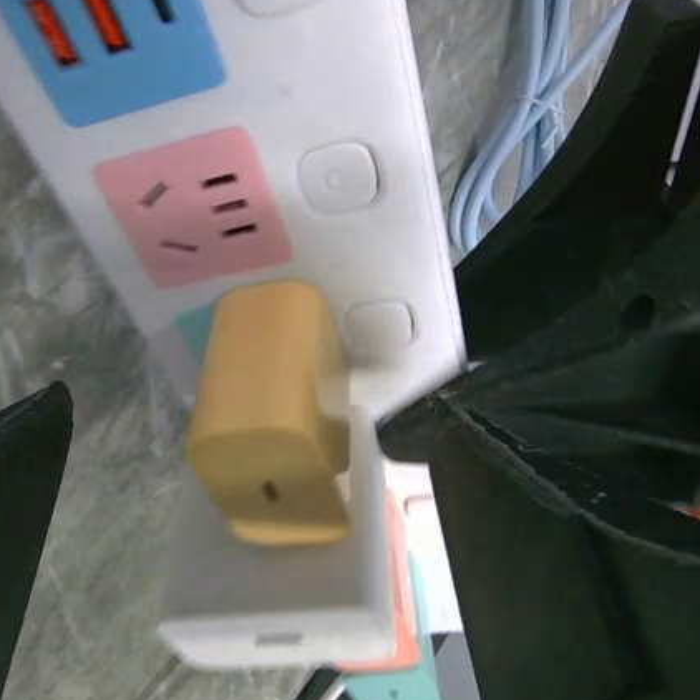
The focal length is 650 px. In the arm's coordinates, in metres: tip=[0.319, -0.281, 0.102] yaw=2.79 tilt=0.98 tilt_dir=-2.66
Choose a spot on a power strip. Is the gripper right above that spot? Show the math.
Power strip: pixel (206, 85)
Where the gripper would land: (247, 406)
Offset right in the image ≈ -0.020 m
Offset up in the image ≈ 0.066 m
Image right, in the arm's axes = (cos(yaw), sin(yaw)) = (cos(2.79), sin(2.79)) = (-0.939, 0.344)
Image up, in the arm's axes = (-sin(yaw), cos(yaw)) = (-0.344, -0.939)
Move = offset right × image right + offset up × image up = -0.020 × (-0.939, 0.344) + 0.066 × (-0.344, -0.939) = (-0.004, -0.069) m
Goal = tip + move = (0.319, -0.281) + (-0.004, -0.069) = (0.315, -0.350) m
Length of the move = √((-0.004)² + (-0.069)²) = 0.069 m
Lined up (within 0.02 m)? 0.069 ≥ 0.02, so no
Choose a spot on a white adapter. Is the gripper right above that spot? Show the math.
White adapter: pixel (247, 606)
Where the gripper would land: (247, 406)
Offset right in the image ≈ -0.010 m
Offset up in the image ≈ -0.041 m
Image right, in the arm's axes = (cos(yaw), sin(yaw)) = (cos(2.79), sin(2.79)) = (-0.939, 0.344)
Image up, in the arm's axes = (-sin(yaw), cos(yaw)) = (-0.344, -0.939)
Move = offset right × image right + offset up × image up = -0.010 × (-0.939, 0.344) + (-0.041) × (-0.344, -0.939) = (0.023, 0.035) m
Goal = tip + move = (0.319, -0.281) + (0.023, 0.035) = (0.342, -0.246) m
Length of the move = √(0.023² + 0.035²) = 0.042 m
Lined up (within 0.02 m)? 0.042 ≥ 0.02, so no
